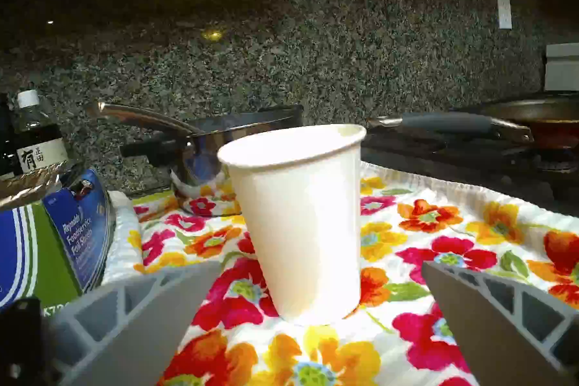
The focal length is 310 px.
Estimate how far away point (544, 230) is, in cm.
21.0
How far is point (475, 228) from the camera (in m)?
0.26
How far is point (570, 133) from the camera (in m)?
0.32
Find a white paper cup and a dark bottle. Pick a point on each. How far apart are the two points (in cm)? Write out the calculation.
White paper cup: at (295, 178), depth ≈ 14.3 cm
Dark bottle: at (39, 142), depth ≈ 37.8 cm
Offset in the image plane ≈ 37.9 cm
Depth offset = 37.8 − 14.3 = 23.5 cm
Distance = √(offset in the image plane² + depth offset²) = √(37.9² + 23.5²) = 44.6 cm
